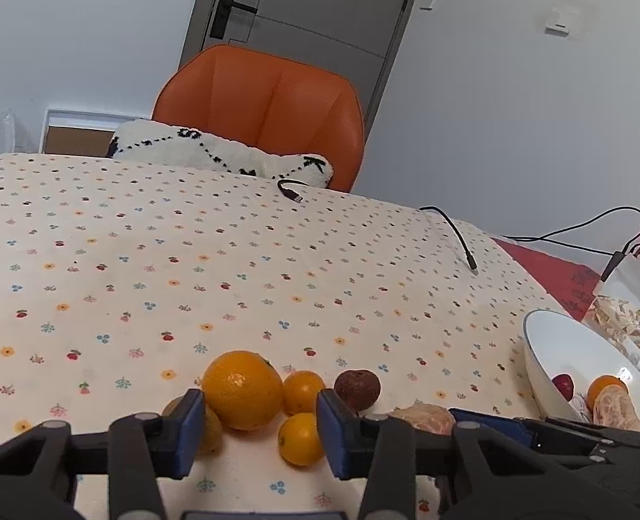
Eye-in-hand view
distance camera to the orange chair @ (268,102) ... 37 inches
camera depth of the peeled mandarin @ (619,410) ... 10 inches
farther from viewpoint the surface at (281,219) vs the flowered cloth @ (154,272) ... the surface at (281,219)
depth order the small orange @ (302,439) vs the dark red fruit @ (357,389) - farther ... the dark red fruit
nearest pick (the surface at (390,401), the white bowl @ (545,351)) ... the surface at (390,401)
